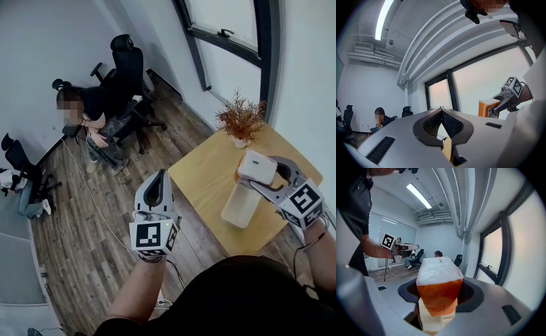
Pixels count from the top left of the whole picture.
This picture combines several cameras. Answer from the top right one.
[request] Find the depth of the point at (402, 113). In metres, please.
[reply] Close to 1.11 m.
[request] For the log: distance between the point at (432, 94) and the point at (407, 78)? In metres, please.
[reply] Roughly 0.96 m in a straight line.
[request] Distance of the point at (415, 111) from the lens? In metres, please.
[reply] It's 1.45 m away.
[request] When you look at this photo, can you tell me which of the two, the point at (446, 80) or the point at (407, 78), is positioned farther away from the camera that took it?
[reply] That's the point at (407, 78).
